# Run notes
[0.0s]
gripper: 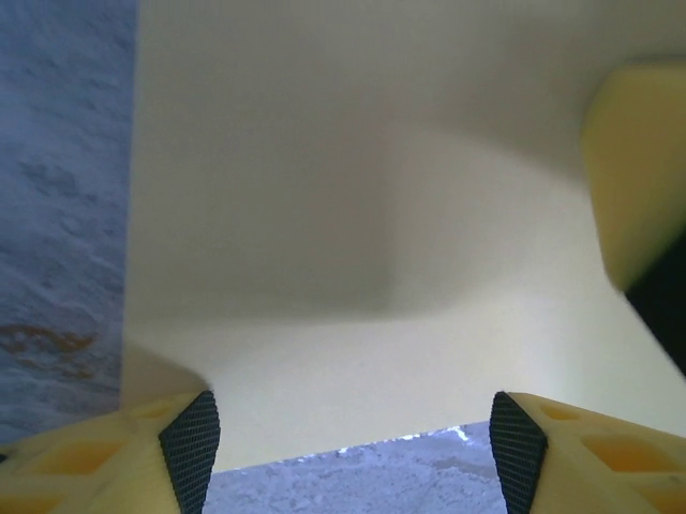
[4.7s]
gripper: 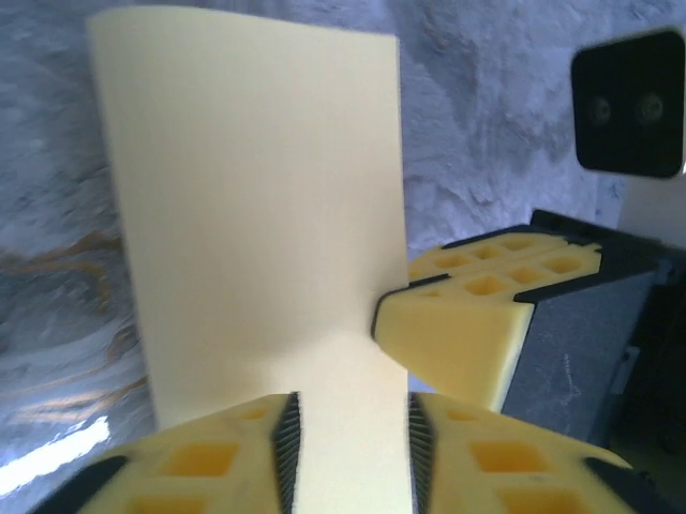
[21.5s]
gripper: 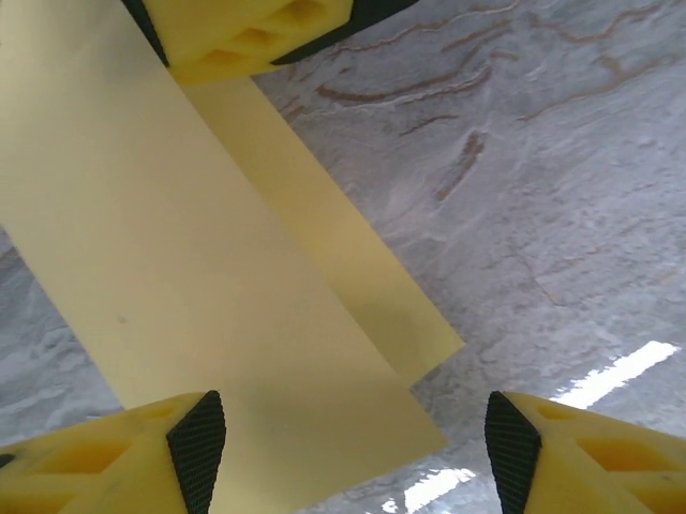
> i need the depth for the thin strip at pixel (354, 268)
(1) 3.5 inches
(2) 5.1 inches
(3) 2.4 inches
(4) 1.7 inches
2
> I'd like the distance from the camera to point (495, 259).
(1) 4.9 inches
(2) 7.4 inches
1
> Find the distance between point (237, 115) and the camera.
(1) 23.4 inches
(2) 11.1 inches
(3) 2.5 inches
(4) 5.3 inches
4
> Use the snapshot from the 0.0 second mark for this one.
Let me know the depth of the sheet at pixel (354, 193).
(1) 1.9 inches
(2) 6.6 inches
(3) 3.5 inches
3
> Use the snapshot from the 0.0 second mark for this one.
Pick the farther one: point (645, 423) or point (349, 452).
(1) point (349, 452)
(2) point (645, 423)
2
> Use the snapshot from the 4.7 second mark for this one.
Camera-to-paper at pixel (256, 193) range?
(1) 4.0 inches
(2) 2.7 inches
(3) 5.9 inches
1
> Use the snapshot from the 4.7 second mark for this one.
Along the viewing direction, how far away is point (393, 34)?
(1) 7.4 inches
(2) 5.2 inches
1
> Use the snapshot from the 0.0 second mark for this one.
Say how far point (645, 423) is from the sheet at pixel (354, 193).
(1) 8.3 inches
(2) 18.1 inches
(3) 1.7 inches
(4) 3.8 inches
1
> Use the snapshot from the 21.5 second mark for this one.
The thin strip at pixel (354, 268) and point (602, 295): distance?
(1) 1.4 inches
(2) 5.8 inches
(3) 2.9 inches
3
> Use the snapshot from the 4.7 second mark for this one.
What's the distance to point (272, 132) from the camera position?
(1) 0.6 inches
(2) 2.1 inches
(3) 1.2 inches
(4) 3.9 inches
4
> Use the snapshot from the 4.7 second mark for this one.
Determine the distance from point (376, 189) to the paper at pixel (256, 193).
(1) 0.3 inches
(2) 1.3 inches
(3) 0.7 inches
2
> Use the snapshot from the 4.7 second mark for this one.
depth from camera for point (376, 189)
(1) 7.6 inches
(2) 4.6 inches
2
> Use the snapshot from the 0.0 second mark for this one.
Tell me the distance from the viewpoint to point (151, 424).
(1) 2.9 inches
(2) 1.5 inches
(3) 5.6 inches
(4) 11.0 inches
1
